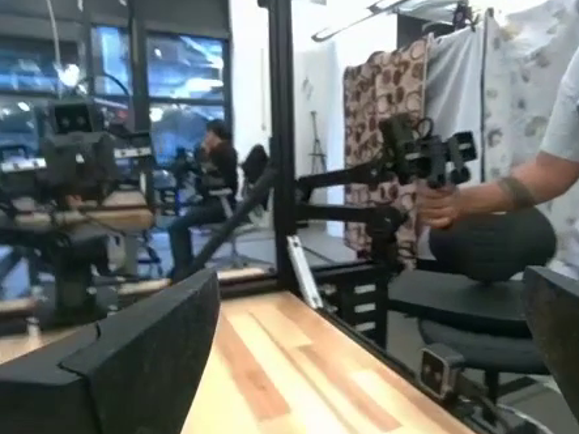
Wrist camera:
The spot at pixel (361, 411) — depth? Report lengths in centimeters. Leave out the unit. 43.3
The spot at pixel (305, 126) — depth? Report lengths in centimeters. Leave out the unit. 466.6
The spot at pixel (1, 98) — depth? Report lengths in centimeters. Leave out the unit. 378.0
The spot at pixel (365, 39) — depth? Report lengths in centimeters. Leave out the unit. 402.3
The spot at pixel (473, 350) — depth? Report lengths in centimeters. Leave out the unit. 110.7
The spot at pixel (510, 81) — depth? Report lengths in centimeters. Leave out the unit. 228.0
